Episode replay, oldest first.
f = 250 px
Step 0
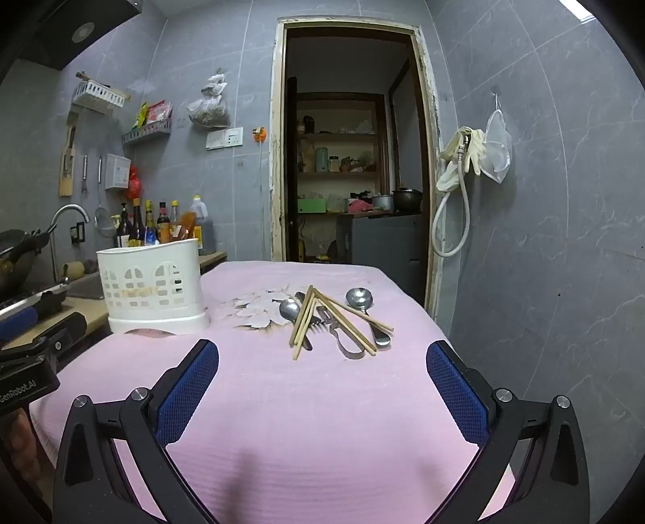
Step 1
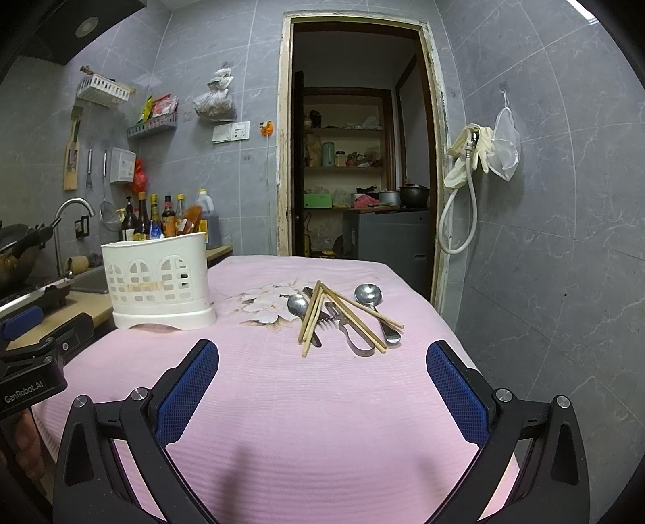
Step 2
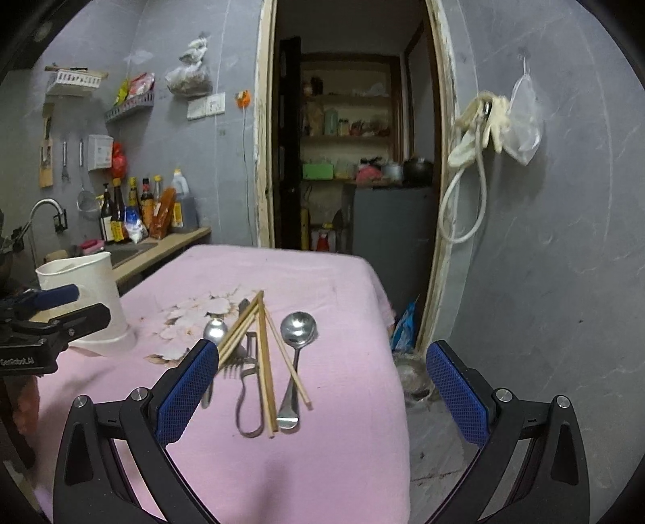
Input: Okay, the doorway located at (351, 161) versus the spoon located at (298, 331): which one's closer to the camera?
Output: spoon
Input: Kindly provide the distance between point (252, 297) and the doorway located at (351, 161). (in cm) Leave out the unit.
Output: 191.0
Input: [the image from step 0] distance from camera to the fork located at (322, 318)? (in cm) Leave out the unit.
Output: 36.7
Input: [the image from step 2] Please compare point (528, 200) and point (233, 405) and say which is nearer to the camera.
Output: point (233, 405)
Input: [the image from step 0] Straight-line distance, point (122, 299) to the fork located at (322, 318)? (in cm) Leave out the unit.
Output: 30.8
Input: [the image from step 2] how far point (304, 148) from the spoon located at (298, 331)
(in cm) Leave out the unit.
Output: 205.0
